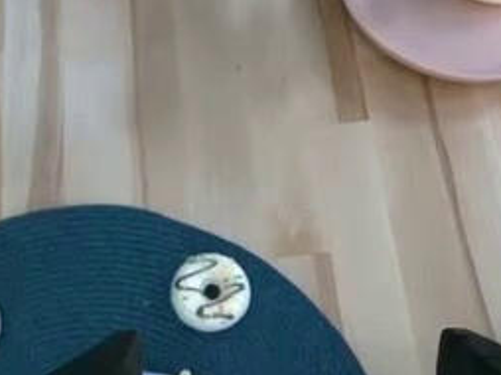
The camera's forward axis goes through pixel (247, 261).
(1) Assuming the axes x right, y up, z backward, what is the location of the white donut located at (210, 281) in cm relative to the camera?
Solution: (-2.0, -1.6, -40.5)
